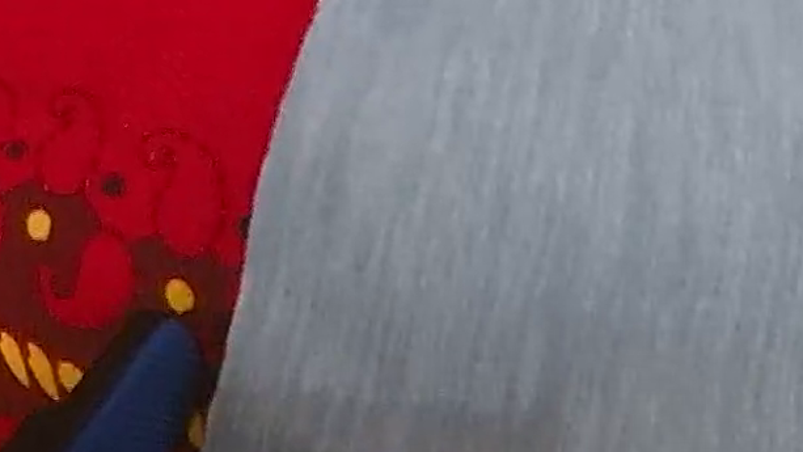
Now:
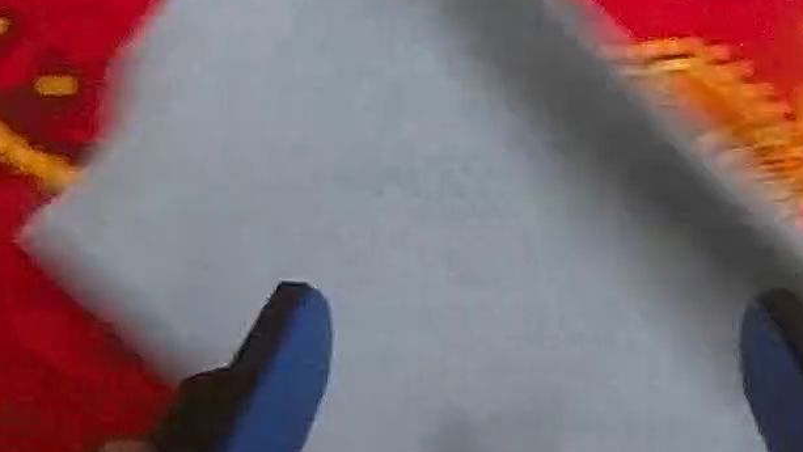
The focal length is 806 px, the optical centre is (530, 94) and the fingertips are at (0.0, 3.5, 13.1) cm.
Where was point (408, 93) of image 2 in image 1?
[760, 76]
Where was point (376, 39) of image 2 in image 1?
[670, 23]
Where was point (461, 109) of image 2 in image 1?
out of view
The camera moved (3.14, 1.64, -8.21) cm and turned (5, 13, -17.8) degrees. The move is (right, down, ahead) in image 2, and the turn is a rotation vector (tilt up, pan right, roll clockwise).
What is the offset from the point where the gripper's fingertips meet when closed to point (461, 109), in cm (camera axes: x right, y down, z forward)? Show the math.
In image 1: out of view, so can't triangulate
Estimated depth: about 20.1 cm
Right of the camera = (x - centre x) * depth / focal length = (461 - 530) * 20.1 / 806 = -1.7 cm
Down from the camera = (y - centre y) * depth / focal length = (109 - 94) * 20.1 / 806 = 0.4 cm
From the fingertips = (right, down, depth) - fingertips = (-1.7, 0.4, 20.1) - (0.0, 3.5, 13.1) = (-1.7, -3.1, 7.0) cm
Between the fingers? no
